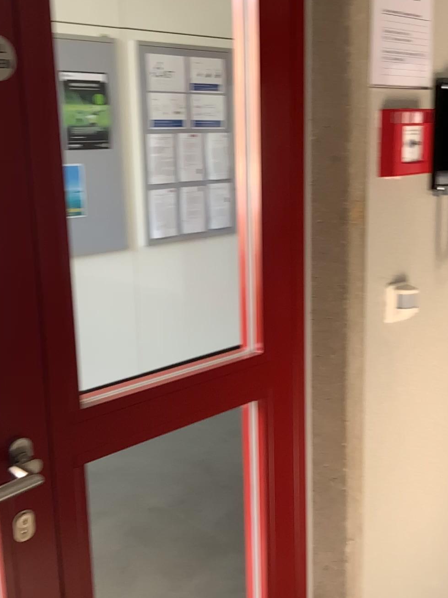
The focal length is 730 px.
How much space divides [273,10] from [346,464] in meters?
0.90

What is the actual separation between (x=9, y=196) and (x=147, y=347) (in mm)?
3751

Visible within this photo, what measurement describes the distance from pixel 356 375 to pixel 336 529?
340 millimetres

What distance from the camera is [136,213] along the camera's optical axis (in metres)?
4.48

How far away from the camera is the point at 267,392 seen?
1.44 metres

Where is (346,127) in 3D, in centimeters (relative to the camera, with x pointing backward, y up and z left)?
(-138, 32, -23)

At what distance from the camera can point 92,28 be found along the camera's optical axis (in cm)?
409

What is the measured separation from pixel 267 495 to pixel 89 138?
3.12 meters

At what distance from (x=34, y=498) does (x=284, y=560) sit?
670 mm

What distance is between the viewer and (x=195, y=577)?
101 inches

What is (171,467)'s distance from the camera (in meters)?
3.44

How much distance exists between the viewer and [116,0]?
418cm

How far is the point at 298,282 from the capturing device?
1.47 meters

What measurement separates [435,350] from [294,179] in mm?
644

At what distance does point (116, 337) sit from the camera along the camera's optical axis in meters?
4.52

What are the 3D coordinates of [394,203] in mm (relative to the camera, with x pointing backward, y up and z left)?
(-1580, 205, -364)

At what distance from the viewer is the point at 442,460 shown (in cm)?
191

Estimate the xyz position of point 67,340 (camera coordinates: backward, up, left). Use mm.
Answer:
(-1099, -63, 234)
